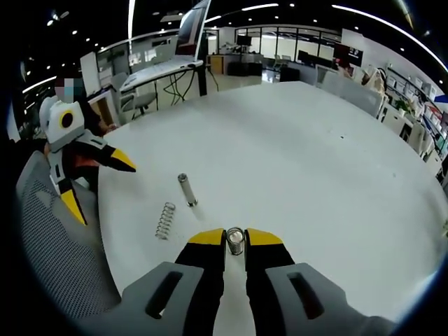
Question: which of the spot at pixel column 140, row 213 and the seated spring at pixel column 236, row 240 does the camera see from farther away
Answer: The spot at pixel column 140, row 213

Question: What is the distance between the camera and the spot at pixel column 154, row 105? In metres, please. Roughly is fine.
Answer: ~2.22 m

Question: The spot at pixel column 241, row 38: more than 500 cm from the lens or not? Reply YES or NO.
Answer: NO

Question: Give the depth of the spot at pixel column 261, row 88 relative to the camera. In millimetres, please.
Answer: ~628 mm

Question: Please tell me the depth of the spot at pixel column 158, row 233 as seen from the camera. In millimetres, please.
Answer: ~167 mm

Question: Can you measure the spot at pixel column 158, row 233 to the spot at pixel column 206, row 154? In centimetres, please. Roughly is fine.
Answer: ~17 cm

